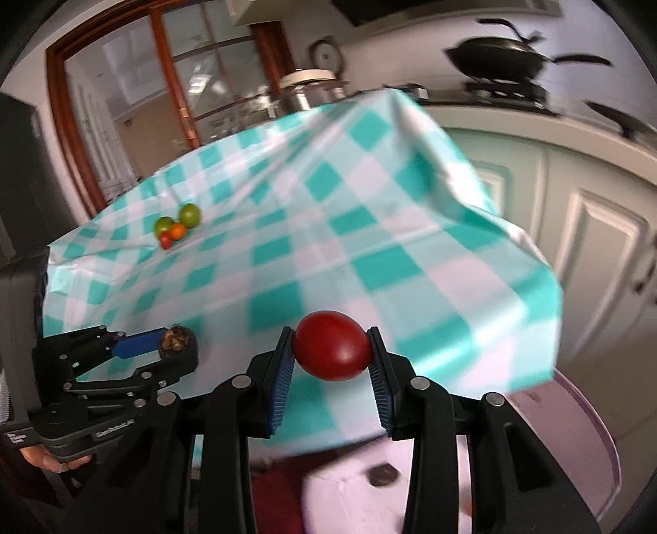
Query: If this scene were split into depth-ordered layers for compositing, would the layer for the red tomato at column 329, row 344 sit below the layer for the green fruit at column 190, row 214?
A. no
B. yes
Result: A
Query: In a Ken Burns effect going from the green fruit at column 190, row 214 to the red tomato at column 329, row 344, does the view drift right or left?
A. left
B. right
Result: B
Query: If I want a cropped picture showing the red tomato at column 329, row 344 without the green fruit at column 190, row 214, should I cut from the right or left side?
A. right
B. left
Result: B
